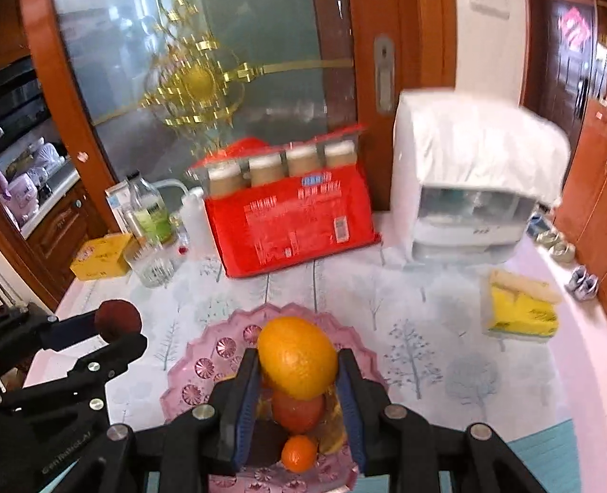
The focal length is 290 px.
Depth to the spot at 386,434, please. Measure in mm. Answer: approx. 67 mm
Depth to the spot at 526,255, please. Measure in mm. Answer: approx. 491 mm
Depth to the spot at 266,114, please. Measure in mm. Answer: approx. 543 mm
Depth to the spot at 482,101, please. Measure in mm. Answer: approx. 330 mm
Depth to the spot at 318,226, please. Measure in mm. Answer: approx. 493 mm
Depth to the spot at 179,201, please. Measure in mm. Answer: approx. 596 mm
